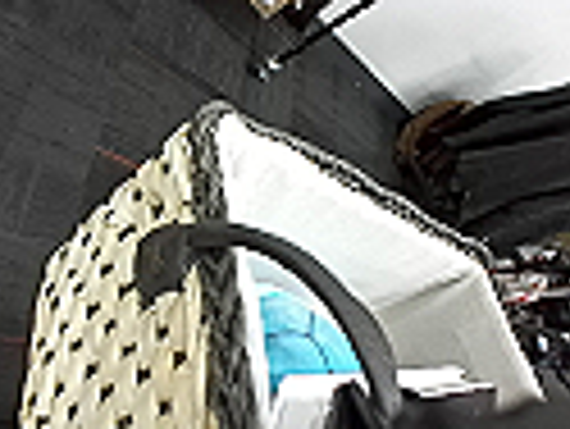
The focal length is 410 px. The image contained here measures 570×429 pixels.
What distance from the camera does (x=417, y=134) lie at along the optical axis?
6.855 feet

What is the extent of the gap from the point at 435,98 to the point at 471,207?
771mm

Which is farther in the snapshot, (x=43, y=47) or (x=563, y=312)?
(x=563, y=312)

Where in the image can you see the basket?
[129, 330]

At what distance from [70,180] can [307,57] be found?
1.174 m

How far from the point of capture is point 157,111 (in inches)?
44.04

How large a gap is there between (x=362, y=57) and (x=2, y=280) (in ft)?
5.445

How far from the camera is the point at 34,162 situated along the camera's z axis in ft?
2.805

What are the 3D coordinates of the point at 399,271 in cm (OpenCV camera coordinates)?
(11.7, 5.9, 41.7)

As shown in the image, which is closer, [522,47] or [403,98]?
[522,47]

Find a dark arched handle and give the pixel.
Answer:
[321,280]

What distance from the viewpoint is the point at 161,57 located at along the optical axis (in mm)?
1174

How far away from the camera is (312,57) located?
5.834 ft

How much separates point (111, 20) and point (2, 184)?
0.535m

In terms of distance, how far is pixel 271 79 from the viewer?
153.0 centimetres

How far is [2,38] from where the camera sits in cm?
86.5

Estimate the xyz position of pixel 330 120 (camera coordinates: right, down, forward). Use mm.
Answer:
(197, -402, 1771)

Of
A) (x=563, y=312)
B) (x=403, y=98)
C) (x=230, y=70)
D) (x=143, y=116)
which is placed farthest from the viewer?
(x=563, y=312)

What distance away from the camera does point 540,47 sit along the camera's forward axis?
5.737 ft
